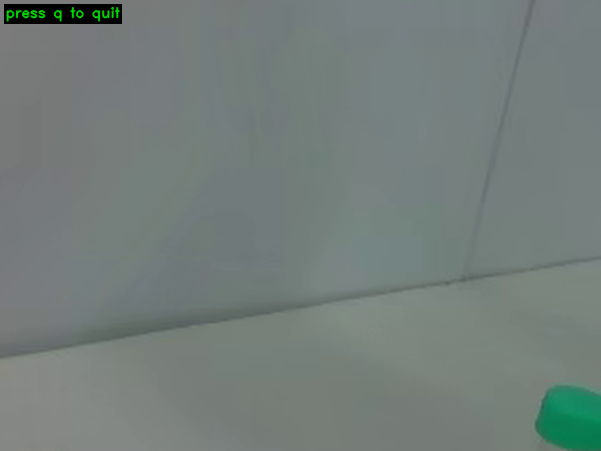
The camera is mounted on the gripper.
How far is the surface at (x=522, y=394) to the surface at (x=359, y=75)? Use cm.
17.8 cm

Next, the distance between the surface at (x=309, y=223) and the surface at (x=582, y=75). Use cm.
21.2 cm

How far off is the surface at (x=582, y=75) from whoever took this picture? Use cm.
79.5 cm

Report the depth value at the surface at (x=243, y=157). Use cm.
64.3 cm

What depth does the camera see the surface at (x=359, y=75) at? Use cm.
67.2 cm

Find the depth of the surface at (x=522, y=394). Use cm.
65.5 cm

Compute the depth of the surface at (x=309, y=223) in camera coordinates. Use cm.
69.0 cm

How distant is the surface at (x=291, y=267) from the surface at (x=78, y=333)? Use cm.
12.7 cm

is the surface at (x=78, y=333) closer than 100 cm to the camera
yes

